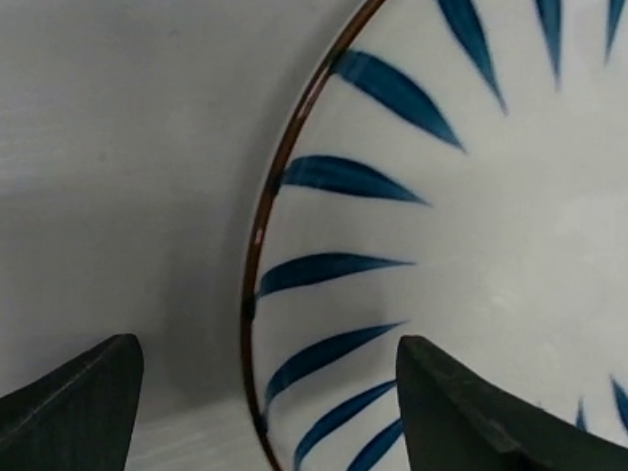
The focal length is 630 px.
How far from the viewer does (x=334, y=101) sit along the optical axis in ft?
0.483

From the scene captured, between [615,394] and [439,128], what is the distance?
0.429ft

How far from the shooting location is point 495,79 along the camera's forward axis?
0.531 ft

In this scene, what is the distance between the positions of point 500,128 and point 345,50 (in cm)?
5.1

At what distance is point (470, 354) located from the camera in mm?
191

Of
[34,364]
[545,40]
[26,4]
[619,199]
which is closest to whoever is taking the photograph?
[26,4]

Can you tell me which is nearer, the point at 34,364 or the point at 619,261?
the point at 34,364

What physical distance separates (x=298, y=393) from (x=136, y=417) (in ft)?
0.144

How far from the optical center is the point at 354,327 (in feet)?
0.560

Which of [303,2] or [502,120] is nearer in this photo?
[303,2]

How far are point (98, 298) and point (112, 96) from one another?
1.78 inches

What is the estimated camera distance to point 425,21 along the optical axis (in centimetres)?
14.9

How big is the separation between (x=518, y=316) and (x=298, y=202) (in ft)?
0.276

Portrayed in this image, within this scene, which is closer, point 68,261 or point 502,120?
point 68,261

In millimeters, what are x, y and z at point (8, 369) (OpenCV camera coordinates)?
(-70, 30, 138)

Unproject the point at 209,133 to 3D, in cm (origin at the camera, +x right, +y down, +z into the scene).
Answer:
(-2.3, -2.2, 13.9)

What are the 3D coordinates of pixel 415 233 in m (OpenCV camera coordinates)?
(0.027, 0.000, 0.168)

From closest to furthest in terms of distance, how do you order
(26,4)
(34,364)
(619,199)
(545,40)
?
(26,4)
(34,364)
(545,40)
(619,199)

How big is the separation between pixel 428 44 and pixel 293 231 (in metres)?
0.055

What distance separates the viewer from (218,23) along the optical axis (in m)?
0.132

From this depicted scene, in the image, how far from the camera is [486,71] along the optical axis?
16.0cm

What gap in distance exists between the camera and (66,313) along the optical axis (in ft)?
0.456

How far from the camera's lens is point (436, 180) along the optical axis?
6.51 inches
